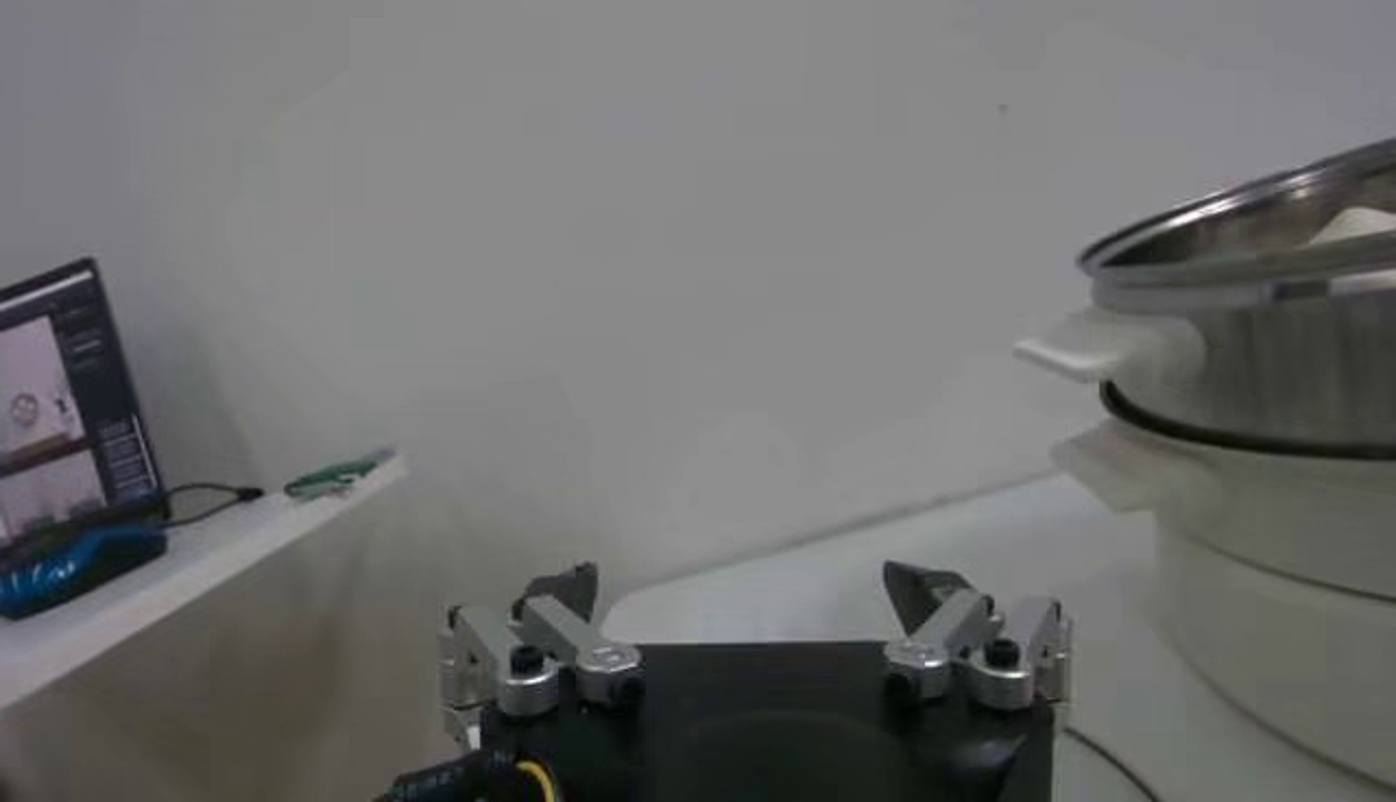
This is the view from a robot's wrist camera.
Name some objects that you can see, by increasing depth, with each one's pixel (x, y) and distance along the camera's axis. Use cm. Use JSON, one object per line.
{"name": "white electric steamer pot", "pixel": [1240, 345], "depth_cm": 25.7}
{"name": "blue black device", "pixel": [97, 556], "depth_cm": 43.8}
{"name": "green object", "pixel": [334, 478], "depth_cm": 53.8}
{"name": "laptop", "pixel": [77, 454], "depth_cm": 67.8}

